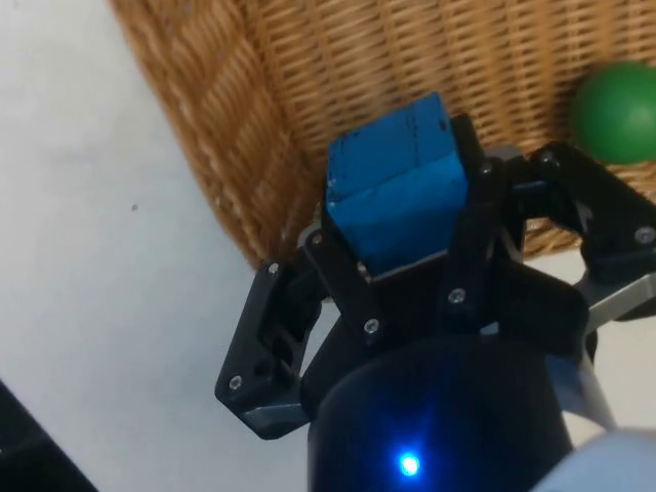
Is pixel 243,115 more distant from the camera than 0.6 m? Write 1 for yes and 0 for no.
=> 0
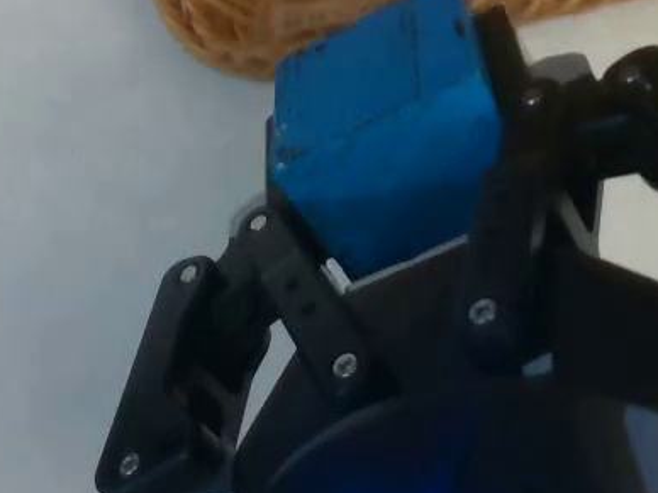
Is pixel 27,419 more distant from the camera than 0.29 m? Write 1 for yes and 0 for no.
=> 1
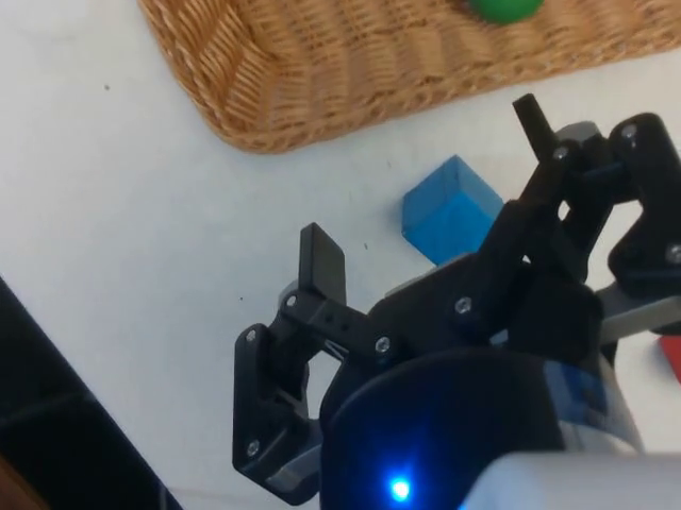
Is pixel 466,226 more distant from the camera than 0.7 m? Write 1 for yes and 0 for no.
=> 0
